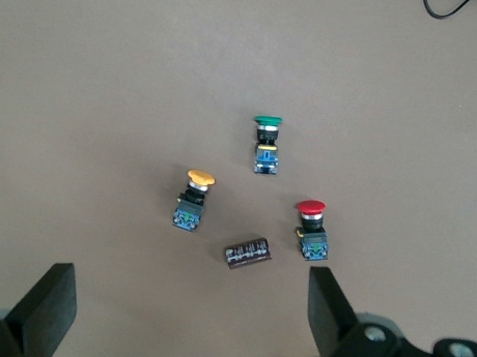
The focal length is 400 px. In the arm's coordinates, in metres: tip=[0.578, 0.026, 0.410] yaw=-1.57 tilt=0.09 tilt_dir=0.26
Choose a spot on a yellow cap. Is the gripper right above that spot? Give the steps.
Yellow cap: at (200, 178)
Going straight down, the gripper lands at: (218, 163)
Error right in the picture ~ -0.024 m
Error up in the picture ~ -0.017 m
Picture right, in the arm's axes = (cos(yaw), sin(yaw)) = (cos(-1.57), sin(-1.57)) = (0.001, -1.000)
Picture up, in the arm's axes = (-sin(yaw), cos(yaw)) = (1.000, 0.001)
Move = error right * picture right + error up * picture up = -0.024 * (0.001, -1.000) + (-0.017) * (1.000, 0.001) = (-0.017, 0.024) m
New position = tip + move = (0.578, 0.026) + (-0.017, 0.024) = (0.561, 0.050) m
Distance to move = sqrt((-0.017)**2 + 0.024**2) = 0.029 m
Lined up (within 0.02 m)? 0.029 >= 0.02, so no
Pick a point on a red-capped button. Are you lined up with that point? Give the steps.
Red-capped button: at (308, 207)
Going straight down, the gripper lands at: (218, 163)
Error right in the picture ~ 0.124 m
Error up in the picture ~ -0.061 m
Picture right, in the arm's axes = (cos(yaw), sin(yaw)) = (cos(-1.57), sin(-1.57)) = (0.001, -1.000)
Picture up, in the arm's axes = (-sin(yaw), cos(yaw)) = (1.000, 0.001)
Move = error right * picture right + error up * picture up = 0.124 * (0.001, -1.000) + (-0.061) * (1.000, 0.001) = (-0.061, -0.124) m
New position = tip + move = (0.578, 0.026) + (-0.061, -0.124) = (0.517, -0.098) m
Distance to move = sqrt((-0.061)**2 + (-0.124)**2) = 0.138 m
Lined up (within 0.02 m)? 0.138 >= 0.02, so no
